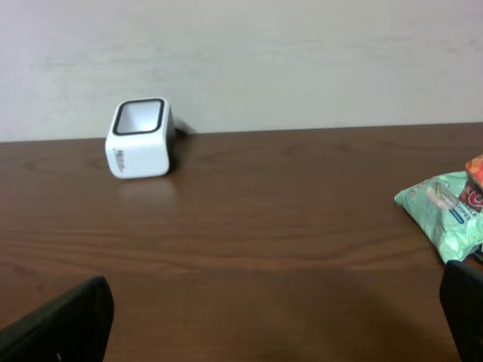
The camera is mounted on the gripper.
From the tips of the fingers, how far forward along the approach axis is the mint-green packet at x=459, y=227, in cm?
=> ~18.6 centimetres.
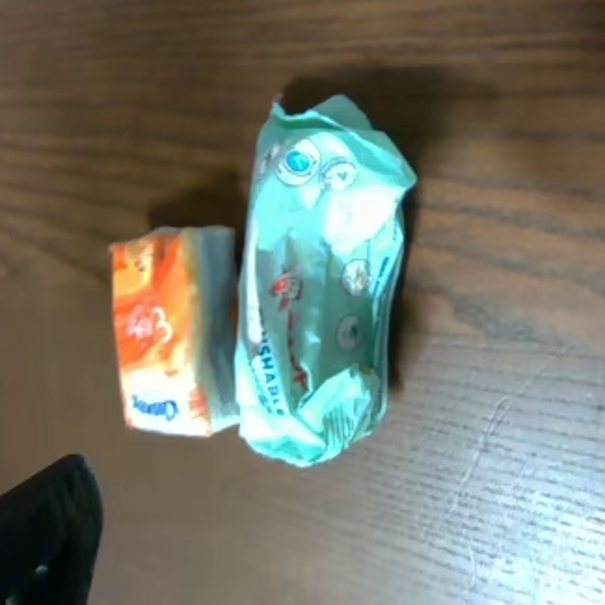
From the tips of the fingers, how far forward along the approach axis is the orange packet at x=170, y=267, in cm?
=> ~12.1 centimetres.
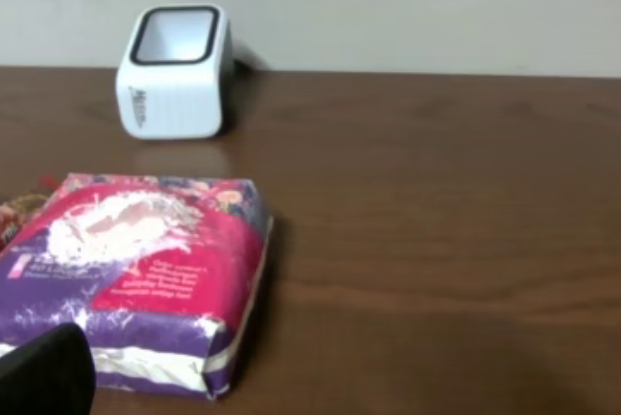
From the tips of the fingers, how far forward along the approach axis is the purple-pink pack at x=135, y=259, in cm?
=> ~15.5 centimetres.
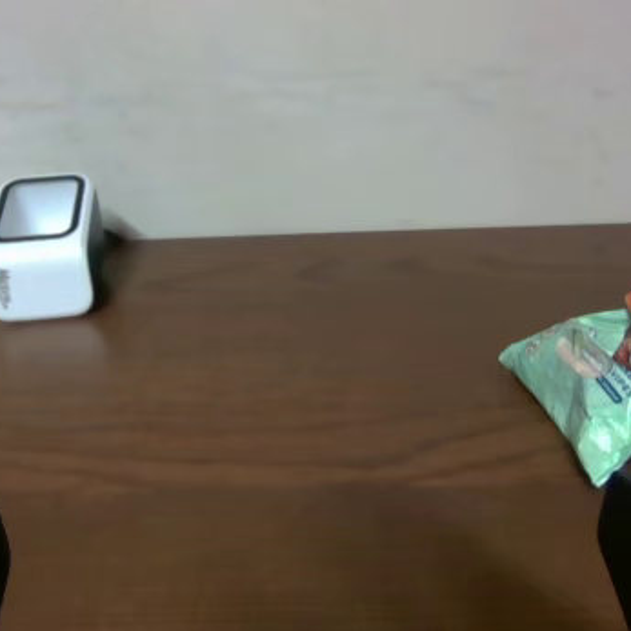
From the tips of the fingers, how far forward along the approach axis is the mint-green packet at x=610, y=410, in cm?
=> ~19.1 centimetres.
